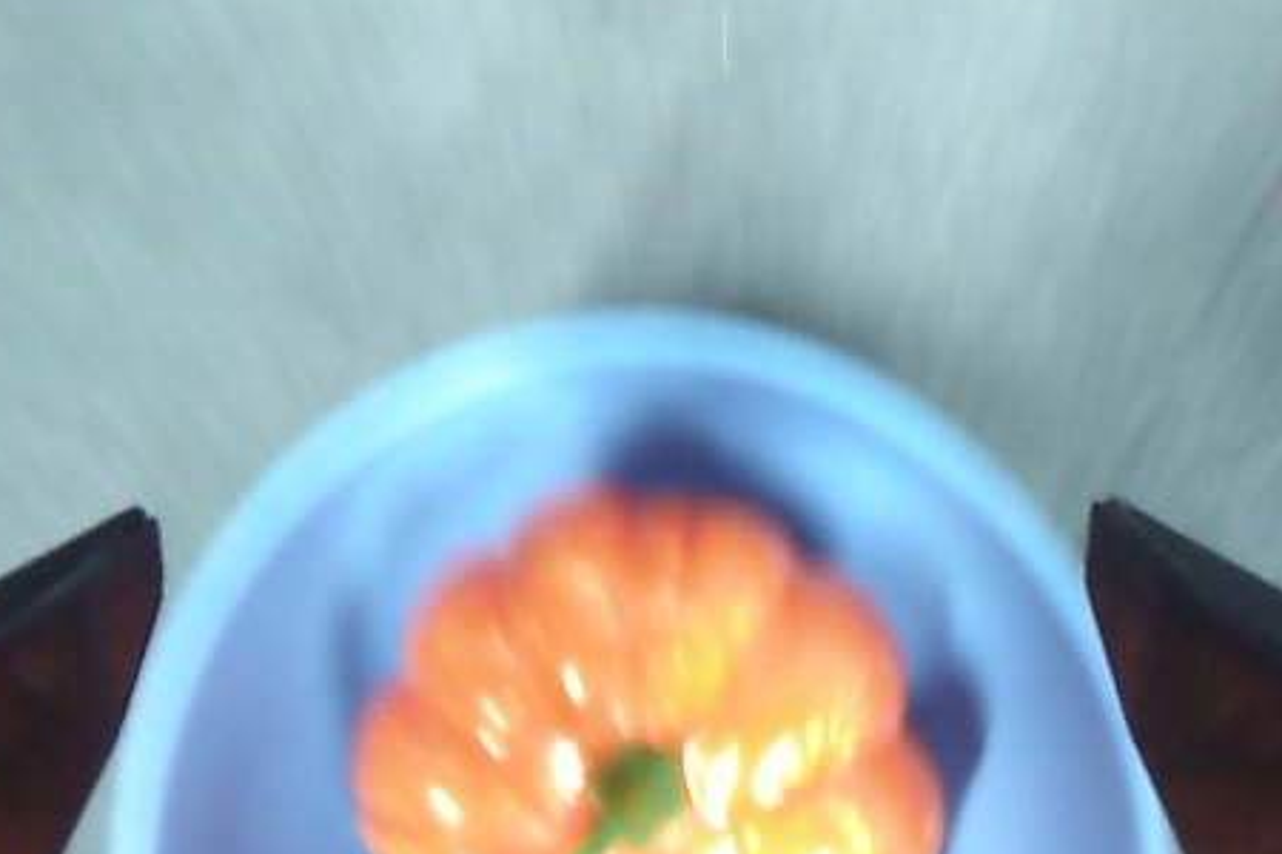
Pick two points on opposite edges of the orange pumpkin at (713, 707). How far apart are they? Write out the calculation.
Physical span ≈ 7.2 cm
Edge pixels: (371, 707), (904, 707)
Apparent span = 904 − 371 = 533 px
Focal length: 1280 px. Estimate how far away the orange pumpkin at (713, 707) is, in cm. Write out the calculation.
Depth = focal length × physical span ÷ apparent span = 1280 × 7.2 ÷ 533 = 17.3 cm
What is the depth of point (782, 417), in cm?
19.8
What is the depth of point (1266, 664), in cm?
9.2
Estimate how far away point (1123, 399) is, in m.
0.228
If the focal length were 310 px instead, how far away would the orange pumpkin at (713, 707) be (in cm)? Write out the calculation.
Depth = focal length × physical span ÷ apparent span = 310 × 7.2 ÷ 533 = 4.2 cm
